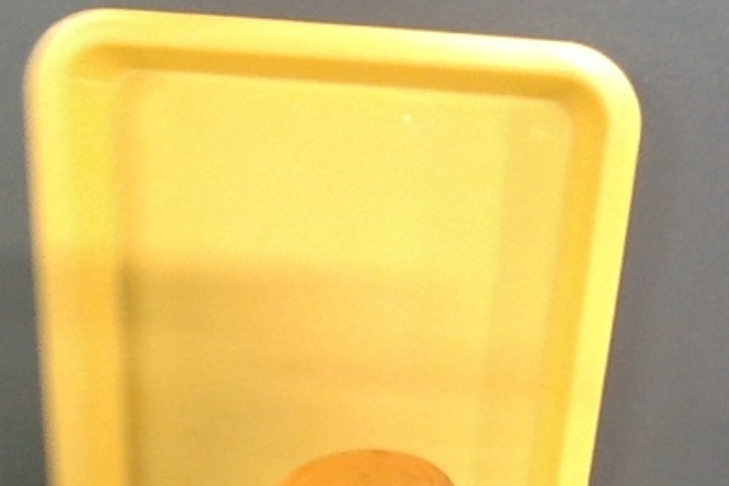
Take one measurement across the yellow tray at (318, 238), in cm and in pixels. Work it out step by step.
Actual size ≈ 26.7 cm
Opposite edges: (39, 306), (607, 345)
Size in pixels = √((607 − 39)² + (345 − 306)²) = 569 px
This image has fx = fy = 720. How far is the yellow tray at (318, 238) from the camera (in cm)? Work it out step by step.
Depth = focal length × actual size / size in pixels = 720 × 26.7 / 569 = 33.8 cm
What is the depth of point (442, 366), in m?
0.364
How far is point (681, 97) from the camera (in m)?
0.327
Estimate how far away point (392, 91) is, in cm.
33.1
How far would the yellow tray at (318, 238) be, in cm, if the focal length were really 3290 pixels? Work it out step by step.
Depth = focal length × actual size / size in pixels = 3290 × 26.7 / 569 = 154.4 cm
